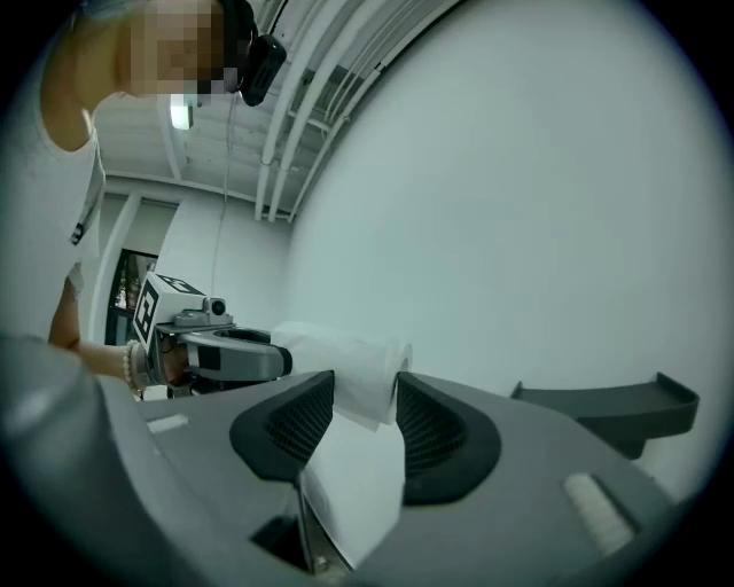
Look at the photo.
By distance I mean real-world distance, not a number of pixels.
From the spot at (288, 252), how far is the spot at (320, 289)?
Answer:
1.7 metres.
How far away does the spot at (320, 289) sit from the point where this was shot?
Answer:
0.7 metres.
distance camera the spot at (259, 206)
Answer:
1.8 metres.
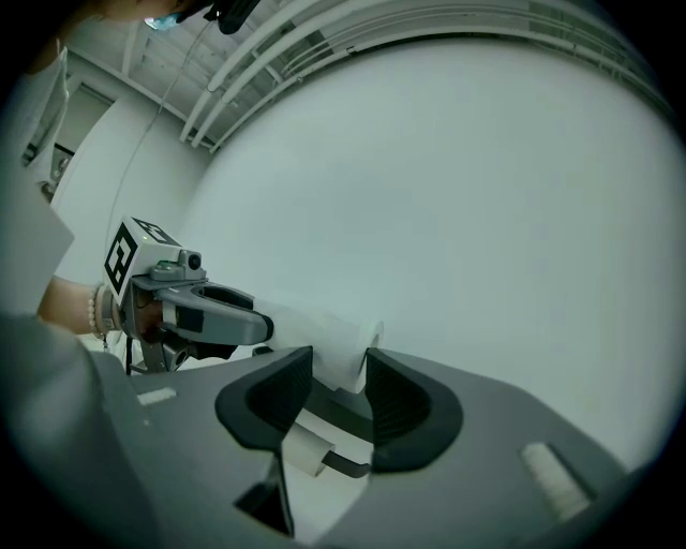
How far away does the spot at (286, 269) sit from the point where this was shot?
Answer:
0.3 metres.
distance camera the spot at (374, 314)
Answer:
0.2 metres.
